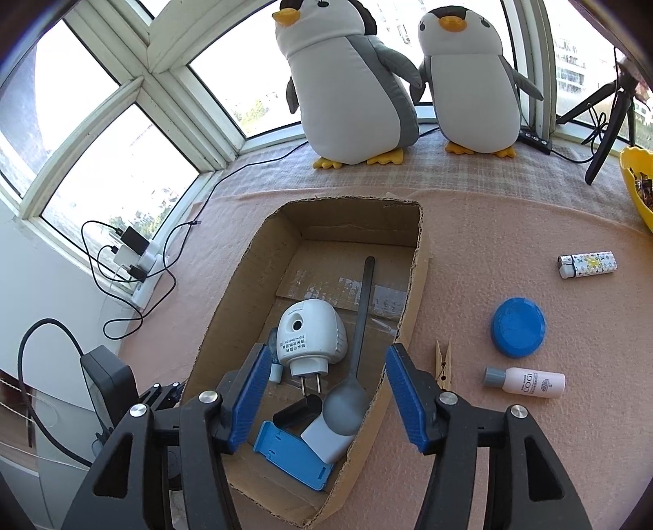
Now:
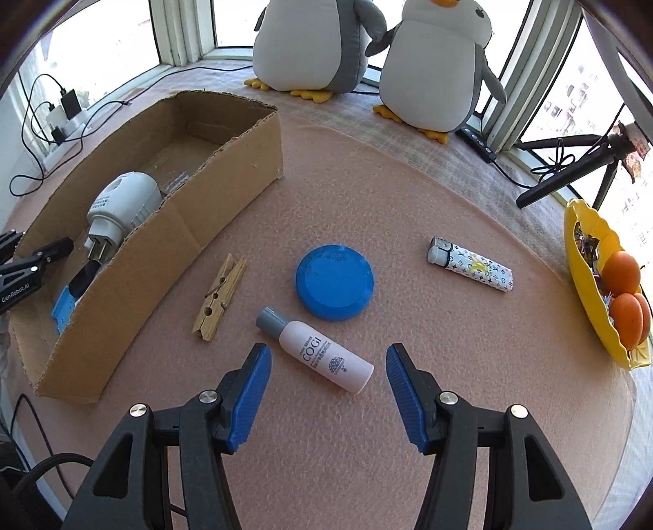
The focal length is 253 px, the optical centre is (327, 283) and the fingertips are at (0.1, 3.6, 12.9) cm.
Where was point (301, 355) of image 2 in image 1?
[522, 390]
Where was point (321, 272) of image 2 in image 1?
[511, 326]
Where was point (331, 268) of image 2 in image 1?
[515, 319]
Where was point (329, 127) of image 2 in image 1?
[430, 188]
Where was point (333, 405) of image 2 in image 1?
[544, 413]
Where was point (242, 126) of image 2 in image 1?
[379, 221]
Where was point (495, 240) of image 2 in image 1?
[591, 231]
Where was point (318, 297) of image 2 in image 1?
[516, 345]
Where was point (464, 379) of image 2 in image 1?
[610, 353]
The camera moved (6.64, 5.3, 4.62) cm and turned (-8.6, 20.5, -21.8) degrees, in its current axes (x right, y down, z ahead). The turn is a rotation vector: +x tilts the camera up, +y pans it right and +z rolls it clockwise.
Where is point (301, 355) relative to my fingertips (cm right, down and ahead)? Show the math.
Match in image 1: (522, 390)
Lens distortion: too large to triangulate
Estimated depth ~ 13.3 cm
Right of the camera = (x - centre x) * depth / focal length = (301 - 327) * 13.3 / 253 = -1.4 cm
Down from the camera = (y - centre y) * depth / focal length = (355 - 283) * 13.3 / 253 = 3.8 cm
Offset = (right, down, depth) - fingertips = (-1.4, 3.8, 13.3) - (0.1, 3.6, 12.9) = (-1.5, 0.2, 0.4) cm
Between the fingers? yes
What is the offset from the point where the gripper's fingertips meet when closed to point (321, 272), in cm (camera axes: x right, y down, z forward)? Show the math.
Match in image 1: (511, 326)
Lens distortion: too large to triangulate
Estimated depth ~ 15.7 cm
Right of the camera = (x - centre x) * depth / focal length = (321 - 327) * 15.7 / 253 = -0.4 cm
Down from the camera = (y - centre y) * depth / focal length = (272 - 283) * 15.7 / 253 = -0.7 cm
Offset = (right, down, depth) - fingertips = (-0.4, -0.7, 15.7) - (0.1, 3.6, 12.9) = (-0.5, -4.3, 2.8) cm
Between the fingers? no
